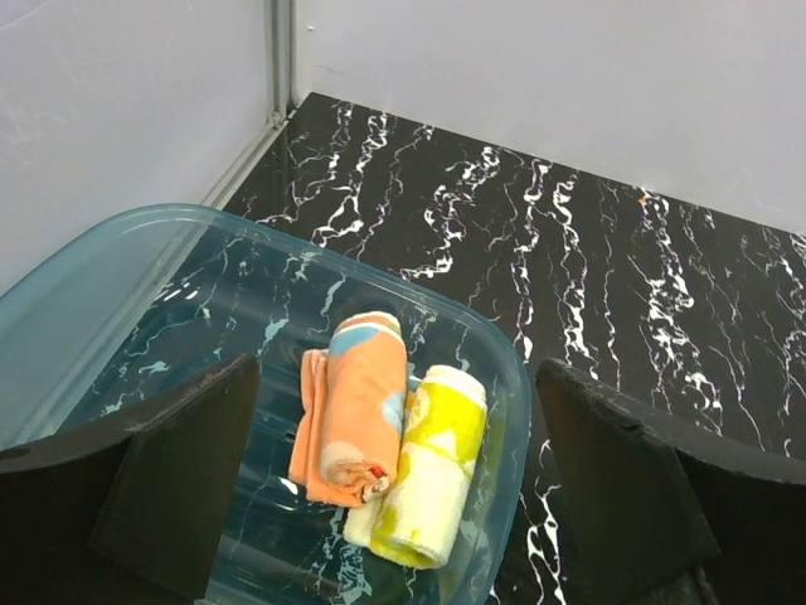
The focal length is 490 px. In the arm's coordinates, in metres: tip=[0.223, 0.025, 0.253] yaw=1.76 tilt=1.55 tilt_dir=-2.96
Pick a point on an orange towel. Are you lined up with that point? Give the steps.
Orange towel: pixel (345, 453)
Going straight down, the gripper lands at: (343, 557)
Gap right in the picture ≈ -0.007 m
Gap up in the picture ≈ 0.046 m
Picture right, in the arm's axes = (cos(yaw), sin(yaw)) = (cos(1.76), sin(1.76)) = (-0.188, 0.982)
Picture up, in the arm's axes = (-sin(yaw), cos(yaw)) = (-0.982, -0.188)
Move = gap right × picture right + gap up × picture up = -0.007 × (-0.188, 0.982) + 0.046 × (-0.982, -0.188) = (-0.044, -0.016) m
New position = tip + move = (0.223, 0.025) + (-0.044, -0.016) = (0.179, 0.009) m
Length of the move = √((-0.044)² + (-0.016)²) = 0.047 m
Lined up (within 0.02 m)? 0.047 ≥ 0.02, so no
